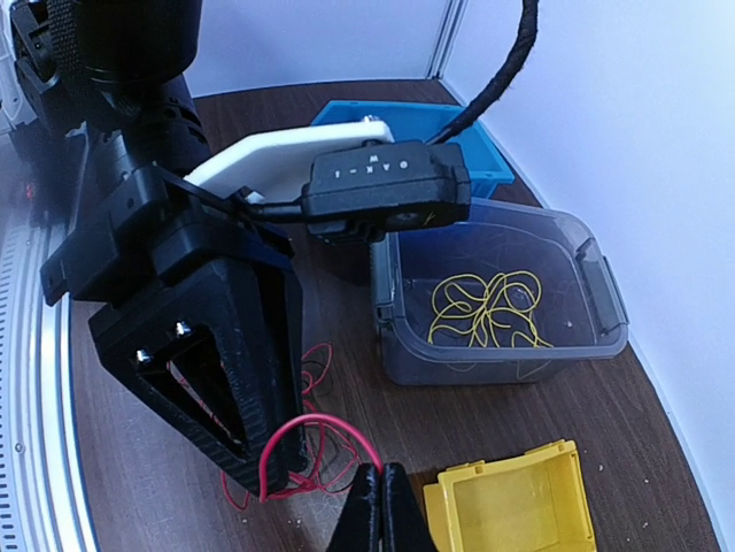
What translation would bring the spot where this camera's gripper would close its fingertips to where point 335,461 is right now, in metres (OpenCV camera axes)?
(-0.037, 0.125, 0.249)

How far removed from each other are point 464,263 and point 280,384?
352 mm

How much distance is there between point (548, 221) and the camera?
15.76 inches

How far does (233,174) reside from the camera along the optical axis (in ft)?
0.402

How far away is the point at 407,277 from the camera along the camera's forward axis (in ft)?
1.518

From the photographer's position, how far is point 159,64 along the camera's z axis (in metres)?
0.116

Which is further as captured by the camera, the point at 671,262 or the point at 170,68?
the point at 671,262

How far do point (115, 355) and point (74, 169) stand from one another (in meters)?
0.546

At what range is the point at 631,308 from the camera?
0.511m

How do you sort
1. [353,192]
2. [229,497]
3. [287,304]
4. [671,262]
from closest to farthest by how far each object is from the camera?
[353,192] → [287,304] → [229,497] → [671,262]

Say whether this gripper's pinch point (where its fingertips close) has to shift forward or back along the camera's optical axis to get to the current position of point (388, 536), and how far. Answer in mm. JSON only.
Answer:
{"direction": "back", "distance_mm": 30}

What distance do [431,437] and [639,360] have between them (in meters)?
0.348

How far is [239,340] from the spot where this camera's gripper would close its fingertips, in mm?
56

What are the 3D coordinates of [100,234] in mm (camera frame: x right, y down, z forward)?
(-78, -11, 93)

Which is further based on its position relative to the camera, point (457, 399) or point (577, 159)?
point (577, 159)

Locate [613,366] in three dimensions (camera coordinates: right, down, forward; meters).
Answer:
(0.332, 0.128, 0.458)

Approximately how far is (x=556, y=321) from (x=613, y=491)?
0.755ft

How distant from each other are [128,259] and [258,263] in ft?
0.159

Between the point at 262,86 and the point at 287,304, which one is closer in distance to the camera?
the point at 287,304

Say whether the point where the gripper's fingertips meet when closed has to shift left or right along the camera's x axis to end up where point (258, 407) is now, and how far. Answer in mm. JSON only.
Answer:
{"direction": "left", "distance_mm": 37}

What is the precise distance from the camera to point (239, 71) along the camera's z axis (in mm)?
640

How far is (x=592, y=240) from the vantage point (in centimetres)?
38.7

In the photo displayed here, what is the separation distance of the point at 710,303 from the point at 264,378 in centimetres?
54.8

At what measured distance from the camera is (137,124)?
130mm

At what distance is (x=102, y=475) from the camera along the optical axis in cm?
28.0

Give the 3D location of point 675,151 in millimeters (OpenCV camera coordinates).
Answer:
(399, -161, 389)

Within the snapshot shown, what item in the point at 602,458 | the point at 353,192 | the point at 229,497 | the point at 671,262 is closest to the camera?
the point at 353,192
